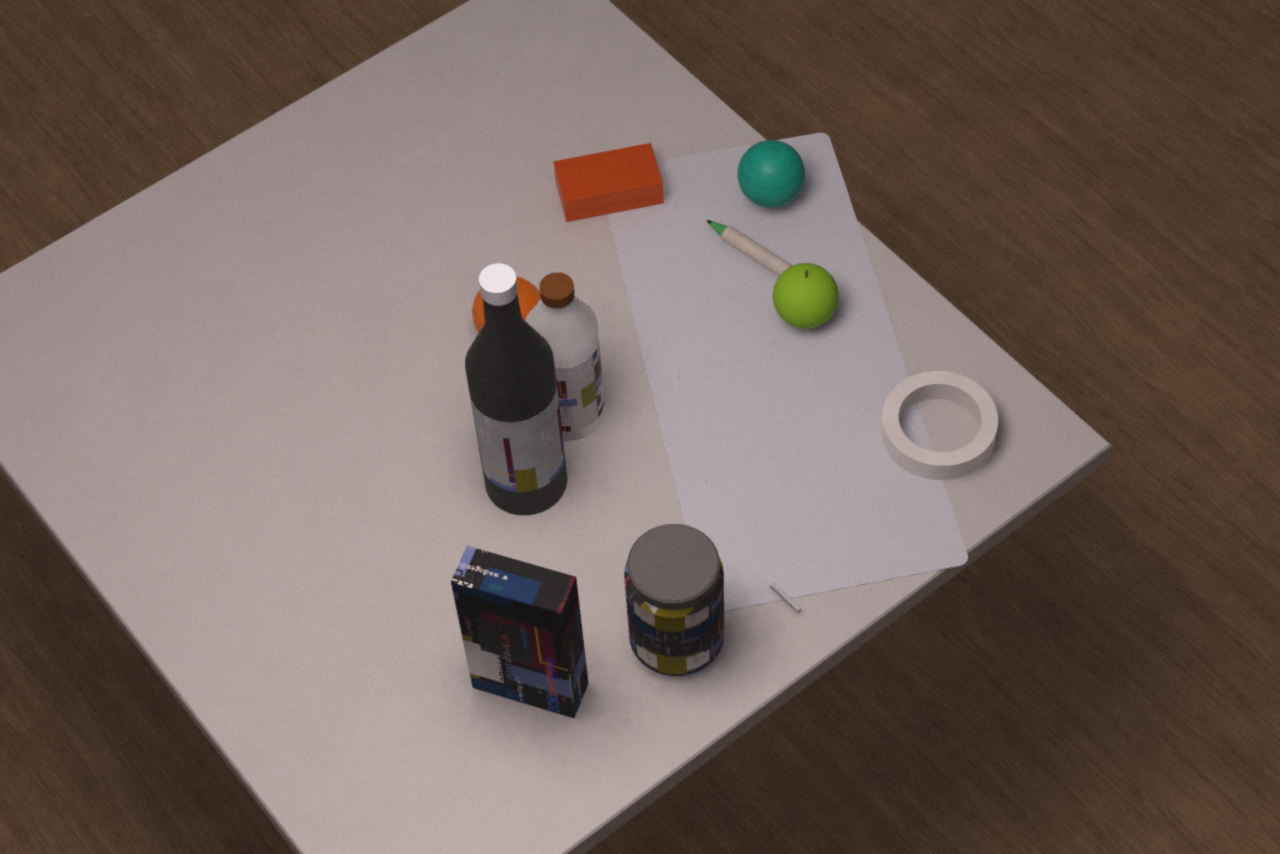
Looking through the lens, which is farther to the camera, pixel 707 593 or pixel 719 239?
pixel 719 239

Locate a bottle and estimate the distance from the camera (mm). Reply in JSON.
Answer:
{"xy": [571, 354], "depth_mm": 1999}

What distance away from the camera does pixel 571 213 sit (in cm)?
224.5

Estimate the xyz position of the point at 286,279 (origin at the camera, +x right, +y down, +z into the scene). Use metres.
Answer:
(-0.347, -0.145, 2.229)

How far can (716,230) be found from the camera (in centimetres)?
223.0

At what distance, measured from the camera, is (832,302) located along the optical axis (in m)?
2.138

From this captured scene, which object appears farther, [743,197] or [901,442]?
[743,197]

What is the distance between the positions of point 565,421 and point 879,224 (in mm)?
1043

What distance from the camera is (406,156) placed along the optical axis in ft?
7.589

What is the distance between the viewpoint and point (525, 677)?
191.2cm

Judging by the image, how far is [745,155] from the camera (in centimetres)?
222.5

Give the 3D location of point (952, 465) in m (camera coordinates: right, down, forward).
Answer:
(0.282, 0.035, 2.050)

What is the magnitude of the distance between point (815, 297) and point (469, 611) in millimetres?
494

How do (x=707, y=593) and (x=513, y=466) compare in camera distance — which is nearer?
(x=707, y=593)

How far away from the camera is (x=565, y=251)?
223.6 centimetres

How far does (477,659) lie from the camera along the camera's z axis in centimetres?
191.6

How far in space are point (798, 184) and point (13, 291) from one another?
2.551 ft

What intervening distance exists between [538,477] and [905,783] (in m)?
0.755
